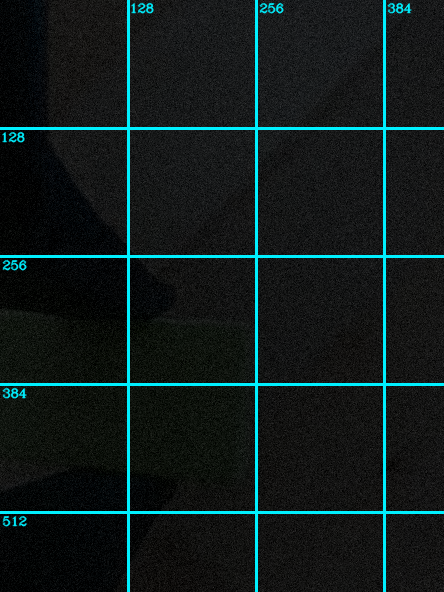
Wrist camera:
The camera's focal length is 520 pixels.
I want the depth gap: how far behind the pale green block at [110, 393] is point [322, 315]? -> Point [322, 315] is farther by 4 cm.
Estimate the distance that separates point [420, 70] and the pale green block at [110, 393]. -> roughly 11 cm
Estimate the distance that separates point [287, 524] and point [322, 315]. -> They're about 5 cm apart.
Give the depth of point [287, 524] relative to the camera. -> 13 cm from the camera.
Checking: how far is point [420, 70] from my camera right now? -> The camera is 14 cm from point [420, 70].
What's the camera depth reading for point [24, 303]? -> Estimated at 8 cm.
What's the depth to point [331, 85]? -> It's 14 cm away.
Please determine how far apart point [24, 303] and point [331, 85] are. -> It's about 10 cm.
